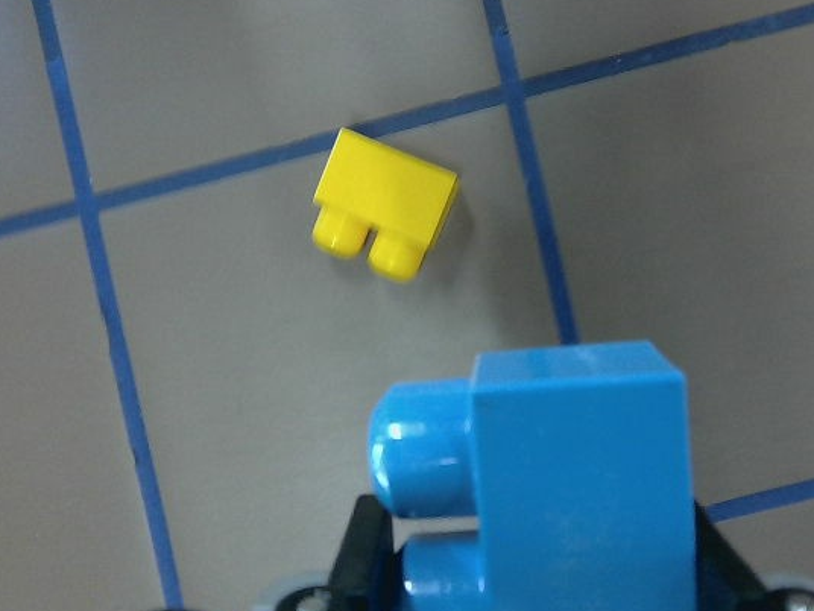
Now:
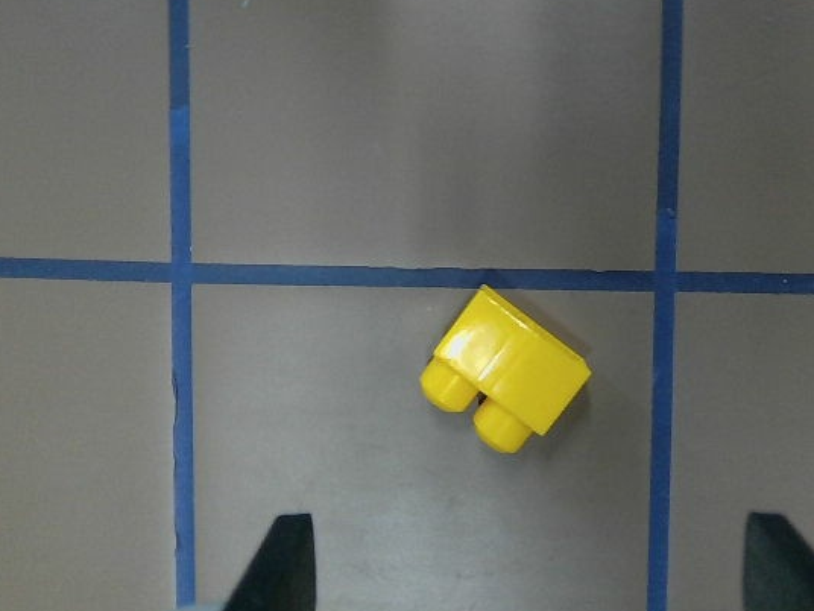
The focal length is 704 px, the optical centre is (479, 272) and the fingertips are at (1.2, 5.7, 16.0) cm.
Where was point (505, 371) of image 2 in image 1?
[381, 196]
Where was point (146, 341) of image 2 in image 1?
[69, 277]
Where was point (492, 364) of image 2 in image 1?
[368, 193]
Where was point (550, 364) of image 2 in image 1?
[420, 181]
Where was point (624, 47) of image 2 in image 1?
out of view
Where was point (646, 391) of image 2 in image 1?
[522, 197]
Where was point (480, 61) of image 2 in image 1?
out of view
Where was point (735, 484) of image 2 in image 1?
[625, 263]
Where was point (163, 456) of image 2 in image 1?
[106, 382]
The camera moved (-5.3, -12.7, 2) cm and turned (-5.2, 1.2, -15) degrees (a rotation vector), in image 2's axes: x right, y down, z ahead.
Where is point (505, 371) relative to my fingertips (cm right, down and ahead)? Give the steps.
Same point in image 1: (381, 196)
Lens distortion: small
Without the rotation = (381, 196) rotated by (5.2, -1.2, 15) degrees = (396, 106)
Parallax in y = 106 - 371 = -265 px
Pixels from centre = 106 - 272 = -166 px
Depth = (focal length * move down - pixels from centre * move ahead) / parallax = (704 * (-12.7) - (-166) * 2) / (-265) = (-8940.8 - (-332)) / (-265) = -8608.8 / (-265) = 32.5 cm
Right of the camera = (x - centre x) * depth / focal length = (505 - 479) * 32.5 / 704 = 1.2 cm
Down from the camera = (y - centre y) * depth / focal length = (371 - 272) * 32.5 / 704 = 4.6 cm
Offset = (right, down, depth) - fingertips = (1.2, 4.6, 32.5) - (1.2, 5.7, 16.0) = (0.0, -1.1, 16.5) cm
Between the fingers? no
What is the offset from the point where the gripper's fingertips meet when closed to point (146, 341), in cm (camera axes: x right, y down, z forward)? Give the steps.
Same point in image 1: (69, 277)
Lens distortion: small
Without the rotation = (69, 277) rotated by (5.2, -1.2, 15) degrees = (66, 102)
Parallax in y = 102 - 341 = -239 px
Pixels from centre = 102 - 272 = -170 px
Depth = (focal length * move down - pixels from centre * move ahead) / parallax = (704 * (-12.7) - (-170) * 2) / (-239) = (-8940.8 - (-340)) / (-239) = -8600.8 / (-239) = 36.0 cm
Right of the camera = (x - centre x) * depth / focal length = (146 - 479) * 36.0 / 704 = -17.0 cm
Down from the camera = (y - centre y) * depth / focal length = (341 - 272) * 36.0 / 704 = 3.5 cm
Offset = (right, down, depth) - fingertips = (-17.0, 3.5, 36.0) - (1.2, 5.7, 16.0) = (-18.2, -2.2, 20.0) cm
Between the fingers? no
